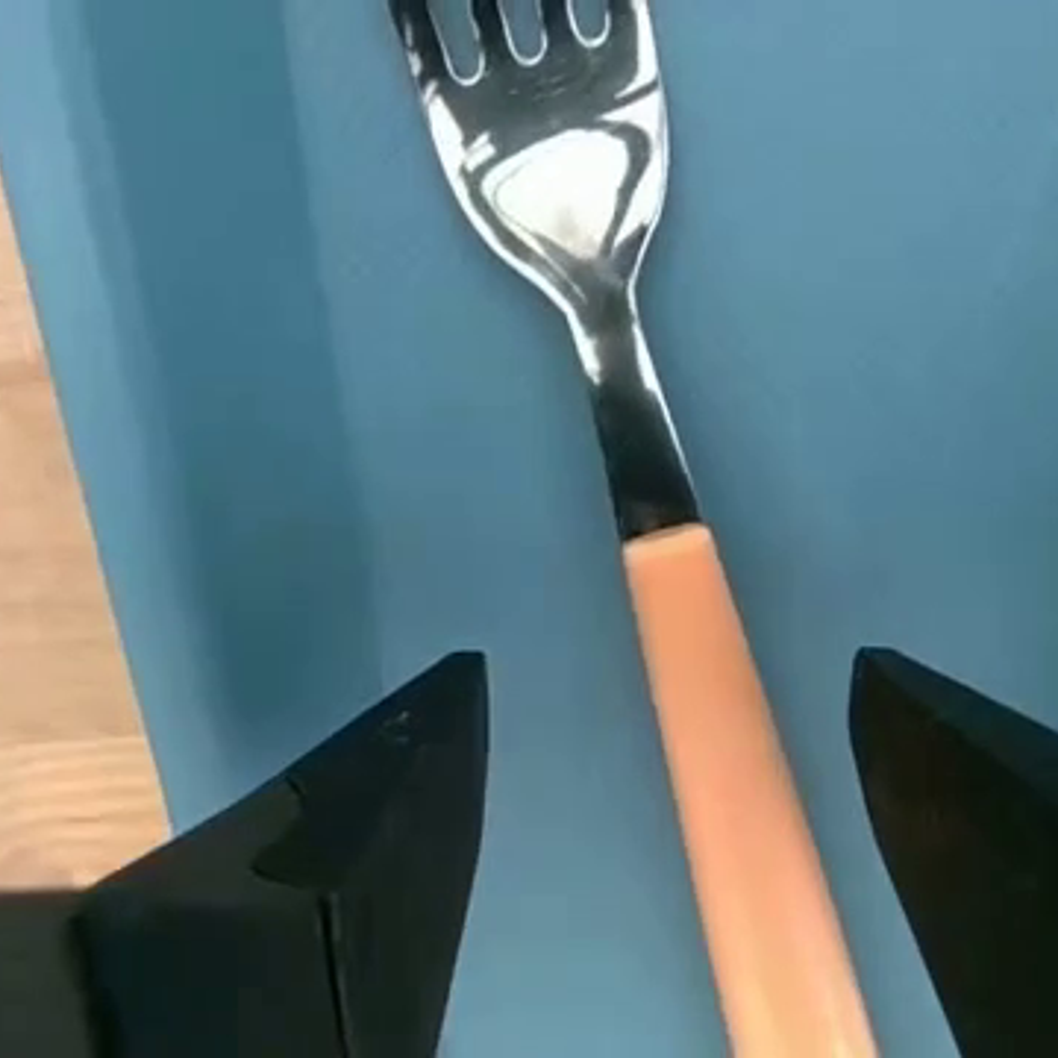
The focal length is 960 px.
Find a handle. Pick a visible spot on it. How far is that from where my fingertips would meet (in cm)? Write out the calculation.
Where the fingertips would meet: at (663, 705), depth ~ 11.0 cm
Handle: at (721, 768), depth ~ 10.6 cm
Forward = object depth - fingertip depth = 10.6 - 11.0 = -0.4 cm
Right of the fingertips ~ 0.6 cm
Down from the fingertips ~ 0.7 cm
Total distance = sqrt(forward**2 + right**2 + down**2) = sqrt((-0.4)**2 + 0.6**2 + 0.7**2) = 1.0 cm
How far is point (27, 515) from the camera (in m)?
0.12
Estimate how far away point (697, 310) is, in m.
0.11
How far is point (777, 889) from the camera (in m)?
0.10
